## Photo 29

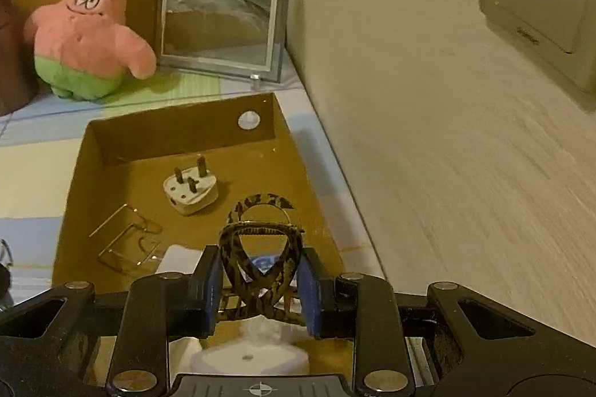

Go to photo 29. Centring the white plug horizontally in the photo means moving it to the right.
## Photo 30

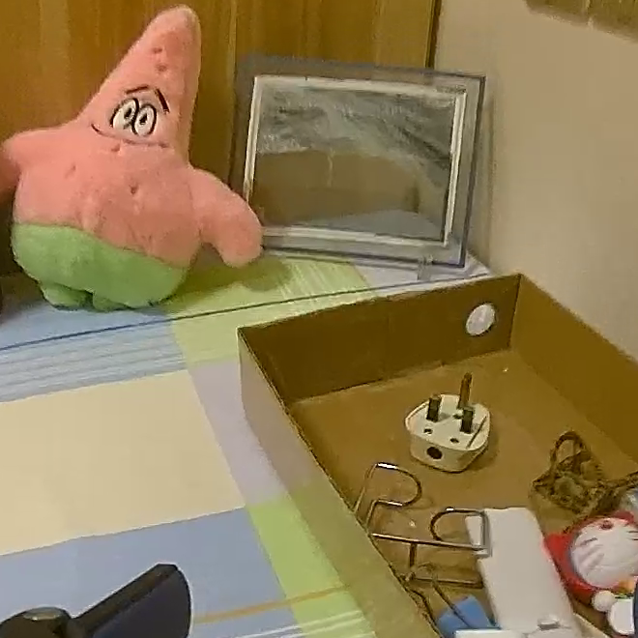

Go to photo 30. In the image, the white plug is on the right.
